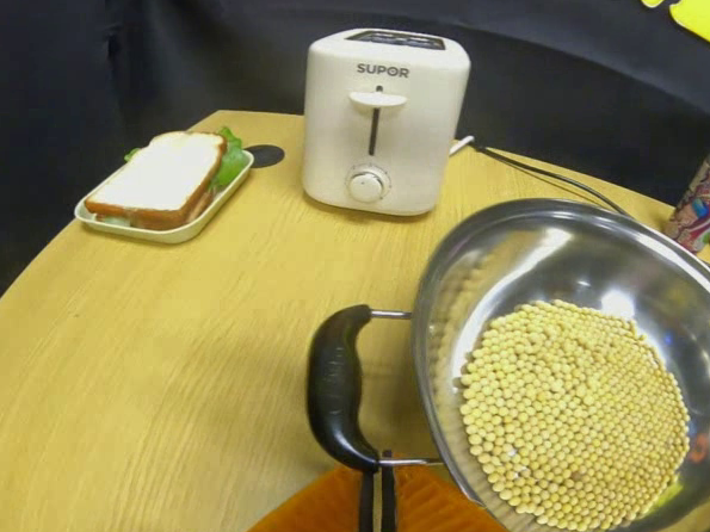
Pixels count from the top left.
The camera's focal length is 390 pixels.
At what distance from the camera does pixel (573, 175) appear? Give it in m.
0.429 meters.
Under 0.077 meters from the camera, pixel (708, 282)? True or false?
False.
How far is pixel (505, 87) from where the picture was taken? Give it in m.
0.478 meters.
For pixel (103, 387) and pixel (452, 55), which is farther from the camera?
Pixel (452, 55).
What is the Euclidean distance between pixel (708, 282) and pixel (495, 258)? Give it in m.
0.171 meters.
closest to cam between pixel (570, 195) and pixel (495, 258)?
Pixel (495, 258).
Let me check the distance from pixel (570, 195) to pixel (452, 55). Give it in m.
0.250 meters.
How far is pixel (505, 87) to pixel (103, 387)? Give it in m.
0.606 meters.
